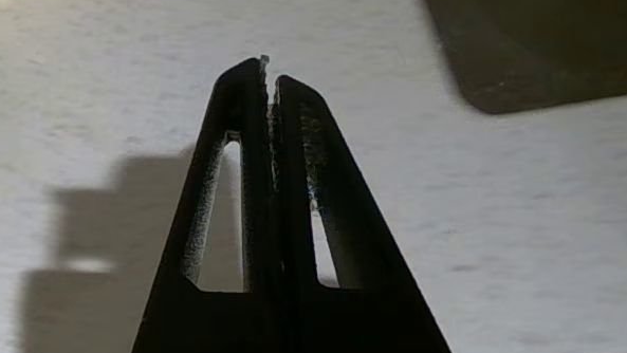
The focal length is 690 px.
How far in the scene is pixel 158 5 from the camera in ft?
1.002

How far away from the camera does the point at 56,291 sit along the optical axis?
0.844 feet

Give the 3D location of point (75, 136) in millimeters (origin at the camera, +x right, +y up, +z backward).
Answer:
(-99, 16, -279)

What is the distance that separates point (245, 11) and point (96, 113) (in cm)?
8.3

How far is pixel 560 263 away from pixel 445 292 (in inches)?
1.93

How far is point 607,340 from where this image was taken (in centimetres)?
28.7

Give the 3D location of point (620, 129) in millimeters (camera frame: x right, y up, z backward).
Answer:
(130, 21, -323)

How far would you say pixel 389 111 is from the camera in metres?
0.310

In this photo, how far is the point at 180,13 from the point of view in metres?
0.306

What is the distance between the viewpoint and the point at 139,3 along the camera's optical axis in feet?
0.999

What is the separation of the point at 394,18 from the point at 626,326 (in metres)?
0.155

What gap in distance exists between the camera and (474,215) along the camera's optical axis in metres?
0.300

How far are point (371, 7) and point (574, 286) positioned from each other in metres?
0.144

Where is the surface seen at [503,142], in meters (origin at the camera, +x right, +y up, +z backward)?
(0.080, 0.015, -0.313)

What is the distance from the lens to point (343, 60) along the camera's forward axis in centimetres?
31.5

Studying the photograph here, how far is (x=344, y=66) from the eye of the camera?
1.031 ft

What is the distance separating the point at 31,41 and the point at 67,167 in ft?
0.207

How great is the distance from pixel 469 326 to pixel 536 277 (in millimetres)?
35
